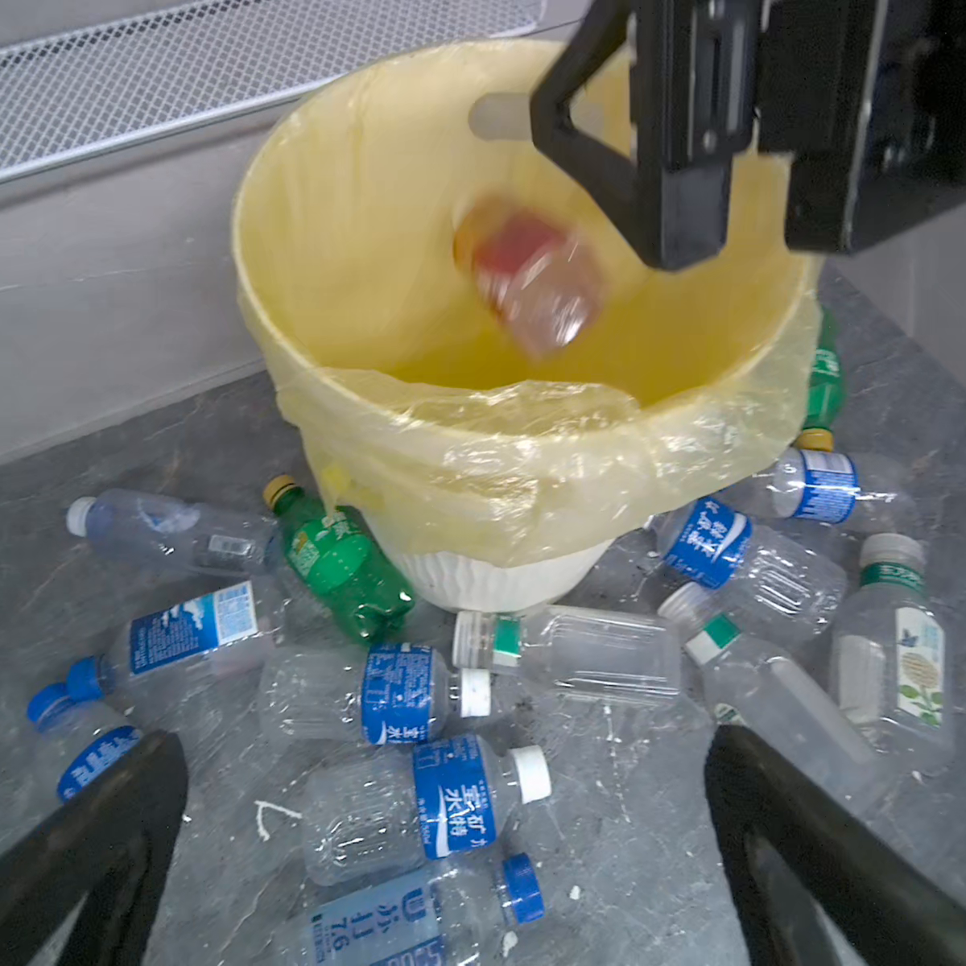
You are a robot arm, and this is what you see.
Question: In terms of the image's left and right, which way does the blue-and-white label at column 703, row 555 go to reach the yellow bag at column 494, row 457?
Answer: left

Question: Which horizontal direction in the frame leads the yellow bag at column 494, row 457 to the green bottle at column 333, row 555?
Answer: left

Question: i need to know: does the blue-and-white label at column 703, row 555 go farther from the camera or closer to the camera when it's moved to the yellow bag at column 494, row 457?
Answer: closer

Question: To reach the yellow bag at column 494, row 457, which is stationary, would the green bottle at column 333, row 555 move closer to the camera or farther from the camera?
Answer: closer

